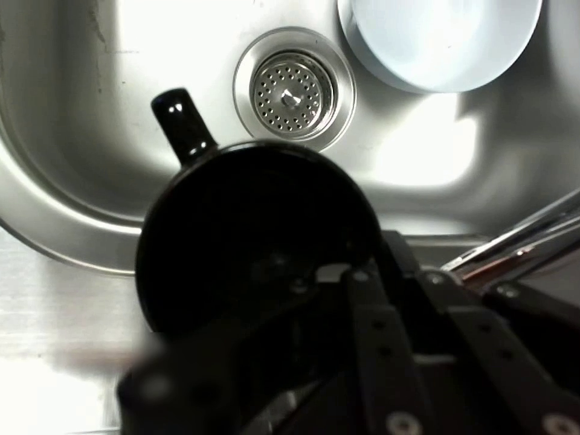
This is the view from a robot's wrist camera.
How much distance separates the camera from the drain at (292, 96), in m? Answer in JSON.

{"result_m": 0.437}

distance from camera to the tap at (562, 217), in m? Answer in JSON.

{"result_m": 0.277}

How far is the white bowl at (438, 45) from where the picture was taken, in m? Answer in JSON.

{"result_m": 0.452}

I'm trying to tell which is farther from the camera, the point at (453, 63) or the point at (508, 374). Answer in JSON.

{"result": "point at (453, 63)"}

what depth is the sink at (13, 202) at
(Unit: m) Answer in JSON.

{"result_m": 0.235}

Which lies at a shorter distance from the camera: the point at (513, 266) or the point at (345, 110)? Answer in JSON.

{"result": "point at (513, 266)"}

What's the straight distance from the white bowl at (438, 45) over to the drain at (292, 96), in m? Answer in JSON.

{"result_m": 0.159}

